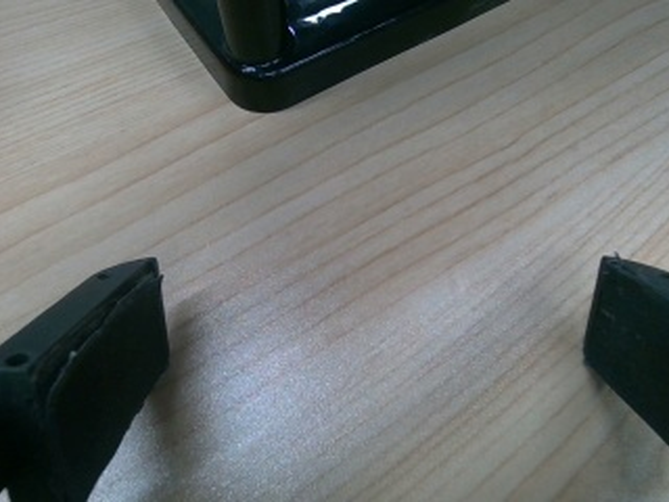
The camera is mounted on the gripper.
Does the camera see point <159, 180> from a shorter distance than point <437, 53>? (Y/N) Y
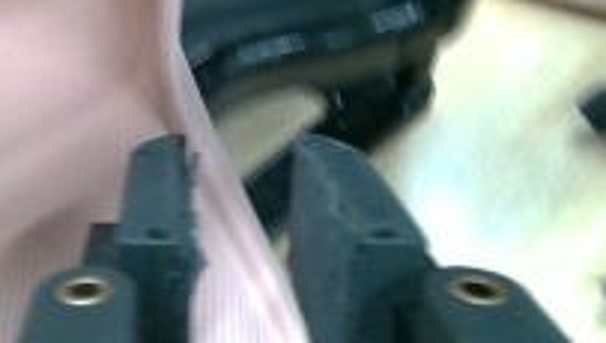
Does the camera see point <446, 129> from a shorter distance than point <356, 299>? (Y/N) N
